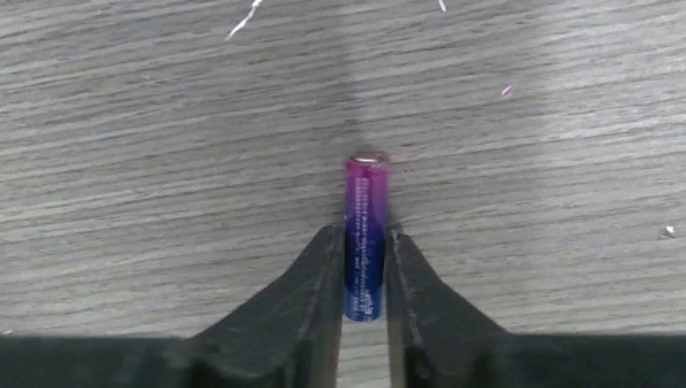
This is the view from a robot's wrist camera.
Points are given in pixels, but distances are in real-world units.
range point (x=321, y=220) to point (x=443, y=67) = 50 millimeters
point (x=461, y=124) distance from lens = 139 millimeters
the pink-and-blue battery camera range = 144 millimeters
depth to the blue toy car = blue toy car not visible
